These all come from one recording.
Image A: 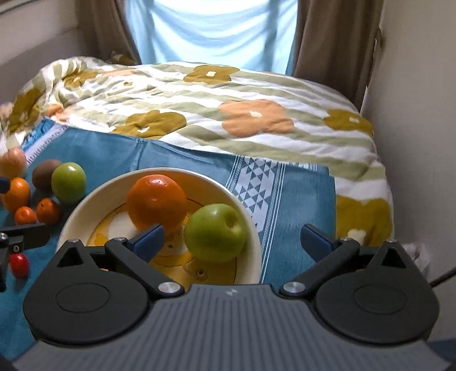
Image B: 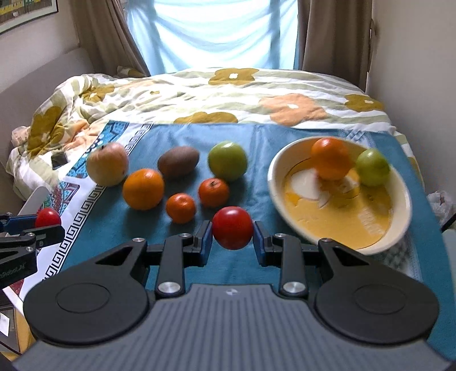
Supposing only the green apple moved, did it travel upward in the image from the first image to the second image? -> yes
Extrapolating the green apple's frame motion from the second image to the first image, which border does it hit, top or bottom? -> bottom
